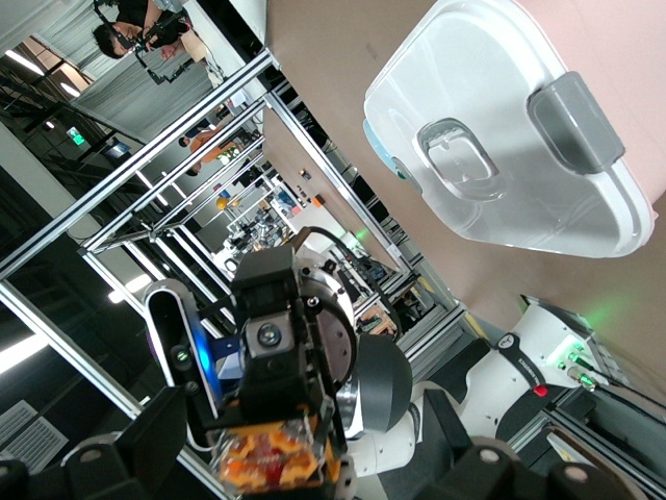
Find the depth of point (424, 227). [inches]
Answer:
49.8 in.
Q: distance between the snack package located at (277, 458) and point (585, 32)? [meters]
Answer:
0.302 m.
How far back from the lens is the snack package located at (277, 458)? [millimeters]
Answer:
177 mm.
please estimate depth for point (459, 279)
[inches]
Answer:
53.3 in.
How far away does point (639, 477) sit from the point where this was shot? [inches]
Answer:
51.4 in.
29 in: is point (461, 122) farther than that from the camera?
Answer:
Nope.
